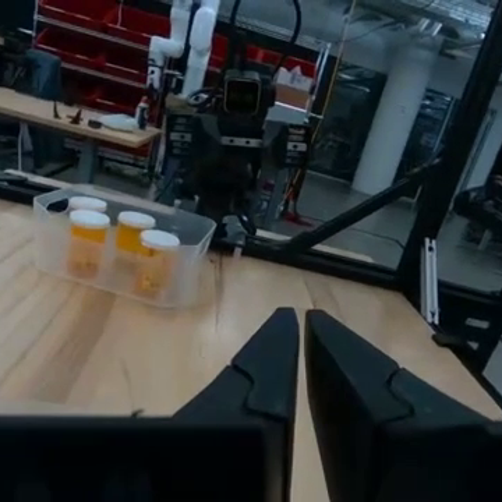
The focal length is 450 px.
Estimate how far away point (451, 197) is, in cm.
76.9
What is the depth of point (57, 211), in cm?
59.5
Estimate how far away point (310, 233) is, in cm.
81.5
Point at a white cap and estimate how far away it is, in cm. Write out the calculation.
Location: (156, 239)
Opposite edges: (141, 240), (179, 240)
Span in the image = 179 - 141 = 38 px
Real span ≈ 4.5 cm
Distance = focal length * real span / span in the image = 450 * 4.5 / 38 = 53.3 cm
